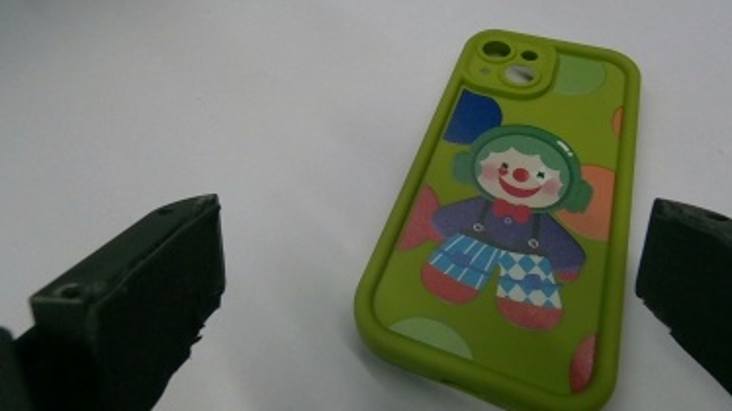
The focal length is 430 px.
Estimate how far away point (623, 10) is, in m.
0.219
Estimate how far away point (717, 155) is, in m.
0.162
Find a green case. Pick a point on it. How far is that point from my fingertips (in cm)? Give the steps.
Where the fingertips would meet: pixel (421, 200), depth: about 11.2 cm
Green case: pixel (490, 294), depth: about 12.7 cm
Forward = object depth - fingertip depth = 12.7 - 11.2 = 1.5 cm
Right of the fingertips: about 2.2 cm
Down from the fingertips: about 2.9 cm
Total distance = sqrt(forward^2 + right^2 + down^2) = sqrt(1.5^2 + 2.2^2 + 2.9^2) = 3.9 cm
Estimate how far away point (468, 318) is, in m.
0.123
